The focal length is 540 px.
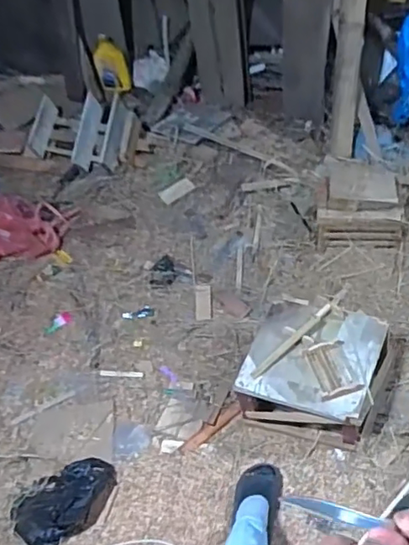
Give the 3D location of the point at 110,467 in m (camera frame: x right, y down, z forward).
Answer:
(-0.219, 0.468, 1.271)

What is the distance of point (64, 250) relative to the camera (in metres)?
1.786

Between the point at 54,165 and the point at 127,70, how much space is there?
0.437m

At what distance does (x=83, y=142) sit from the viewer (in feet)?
6.614

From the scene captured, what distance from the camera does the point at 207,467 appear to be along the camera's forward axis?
4.119 ft

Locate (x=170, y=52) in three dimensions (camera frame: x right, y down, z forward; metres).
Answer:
(-0.092, -0.763, 2.238)

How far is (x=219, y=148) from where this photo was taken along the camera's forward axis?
6.569 ft

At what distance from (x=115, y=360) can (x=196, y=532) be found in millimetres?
531

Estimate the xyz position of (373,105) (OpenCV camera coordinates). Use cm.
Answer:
(61.3, -57.5, 200.7)

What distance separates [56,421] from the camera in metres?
1.385

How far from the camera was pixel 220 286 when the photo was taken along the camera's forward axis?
1660 mm

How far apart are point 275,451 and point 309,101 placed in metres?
1.339

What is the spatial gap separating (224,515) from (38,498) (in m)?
0.419

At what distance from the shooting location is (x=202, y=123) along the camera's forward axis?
2105 mm

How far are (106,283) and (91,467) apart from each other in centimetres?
59.5

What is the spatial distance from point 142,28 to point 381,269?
1.388 meters

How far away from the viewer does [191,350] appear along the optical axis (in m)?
1.514

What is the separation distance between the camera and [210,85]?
215.6 cm
